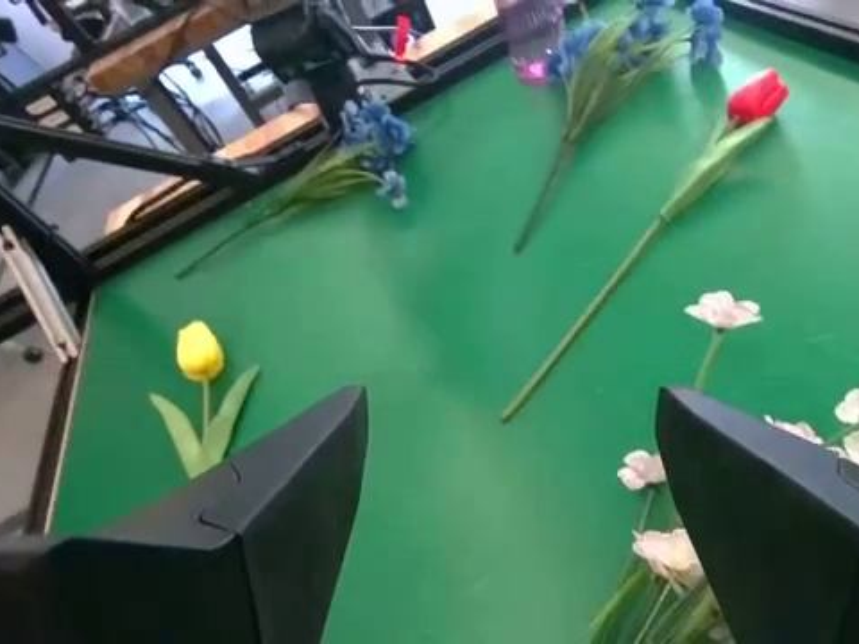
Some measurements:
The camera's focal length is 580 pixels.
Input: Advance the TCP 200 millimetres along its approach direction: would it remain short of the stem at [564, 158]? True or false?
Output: True.
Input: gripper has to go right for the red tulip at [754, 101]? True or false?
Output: True.
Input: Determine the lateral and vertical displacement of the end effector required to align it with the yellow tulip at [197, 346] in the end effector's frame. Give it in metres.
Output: 0.228 metres left and 0.128 metres down.
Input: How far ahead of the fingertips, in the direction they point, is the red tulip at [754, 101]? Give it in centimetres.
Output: 35.2 centimetres.
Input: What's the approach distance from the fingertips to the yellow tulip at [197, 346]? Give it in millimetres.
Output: 324 millimetres.
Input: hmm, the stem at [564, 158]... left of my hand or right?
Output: Right.
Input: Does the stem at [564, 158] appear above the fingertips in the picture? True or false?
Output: True.
